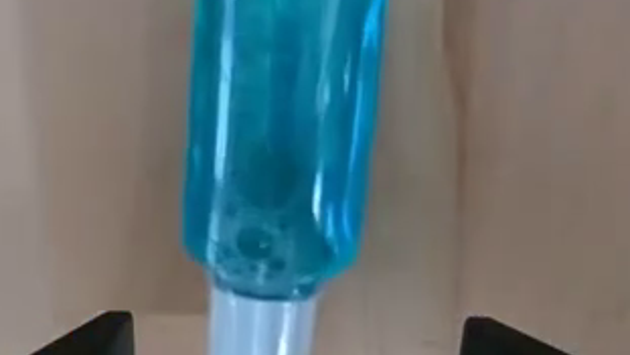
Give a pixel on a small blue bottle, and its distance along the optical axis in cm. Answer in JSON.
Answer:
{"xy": [284, 140], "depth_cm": 11.6}

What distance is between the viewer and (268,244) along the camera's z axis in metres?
0.12

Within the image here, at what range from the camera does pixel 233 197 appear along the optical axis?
0.12 metres

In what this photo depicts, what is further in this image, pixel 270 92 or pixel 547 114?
pixel 547 114

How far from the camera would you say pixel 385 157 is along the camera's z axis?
0.14m

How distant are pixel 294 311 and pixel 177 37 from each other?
61mm

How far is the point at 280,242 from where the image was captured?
12.0 centimetres

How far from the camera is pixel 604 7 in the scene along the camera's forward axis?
0.432ft

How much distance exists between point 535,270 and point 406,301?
2.7 cm

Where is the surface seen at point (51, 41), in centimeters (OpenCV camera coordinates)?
(-5.7, -2.9, 13.7)

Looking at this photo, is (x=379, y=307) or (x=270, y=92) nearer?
(x=270, y=92)

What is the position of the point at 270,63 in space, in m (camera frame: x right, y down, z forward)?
(-0.008, -0.019, 0.114)

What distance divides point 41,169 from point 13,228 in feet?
0.05

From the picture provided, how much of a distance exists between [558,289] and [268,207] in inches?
2.59

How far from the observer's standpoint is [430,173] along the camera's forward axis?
0.455 ft

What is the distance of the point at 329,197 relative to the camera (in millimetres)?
119

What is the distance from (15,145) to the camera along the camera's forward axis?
14.2 cm

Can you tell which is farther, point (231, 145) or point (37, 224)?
point (37, 224)
